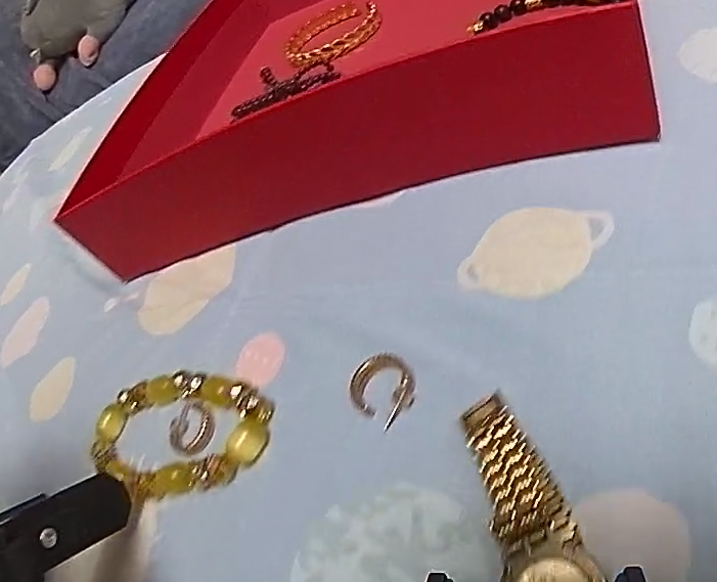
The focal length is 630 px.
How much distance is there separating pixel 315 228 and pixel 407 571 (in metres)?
0.134

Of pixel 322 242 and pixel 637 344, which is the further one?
pixel 322 242

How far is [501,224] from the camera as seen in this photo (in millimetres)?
187

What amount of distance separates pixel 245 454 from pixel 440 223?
9.2 centimetres

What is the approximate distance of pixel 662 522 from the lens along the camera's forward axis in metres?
0.111

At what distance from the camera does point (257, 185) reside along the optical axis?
0.229m

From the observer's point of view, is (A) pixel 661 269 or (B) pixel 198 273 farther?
(B) pixel 198 273

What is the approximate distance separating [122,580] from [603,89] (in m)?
0.209

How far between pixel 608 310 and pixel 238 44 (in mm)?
333

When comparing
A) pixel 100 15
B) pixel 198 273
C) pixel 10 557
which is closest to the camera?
pixel 10 557

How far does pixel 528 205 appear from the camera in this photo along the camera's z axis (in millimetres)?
187

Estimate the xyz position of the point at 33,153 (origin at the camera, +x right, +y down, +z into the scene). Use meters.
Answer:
(-0.365, -0.166, 0.627)

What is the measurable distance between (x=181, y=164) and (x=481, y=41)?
0.114 metres

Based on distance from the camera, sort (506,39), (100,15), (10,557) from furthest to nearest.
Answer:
(100,15), (506,39), (10,557)

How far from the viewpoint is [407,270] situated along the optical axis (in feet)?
0.636

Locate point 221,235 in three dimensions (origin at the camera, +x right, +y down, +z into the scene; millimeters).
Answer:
(-56, -24, 254)

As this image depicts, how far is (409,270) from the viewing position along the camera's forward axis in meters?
0.193

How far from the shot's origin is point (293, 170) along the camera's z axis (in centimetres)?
22.0

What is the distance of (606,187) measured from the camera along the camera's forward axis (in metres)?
0.176

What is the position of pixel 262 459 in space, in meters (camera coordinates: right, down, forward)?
(-0.029, 0.047, 0.177)

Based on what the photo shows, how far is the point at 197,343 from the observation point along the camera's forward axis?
9.00 inches

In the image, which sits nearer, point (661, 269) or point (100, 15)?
point (661, 269)

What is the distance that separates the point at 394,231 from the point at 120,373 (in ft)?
0.414
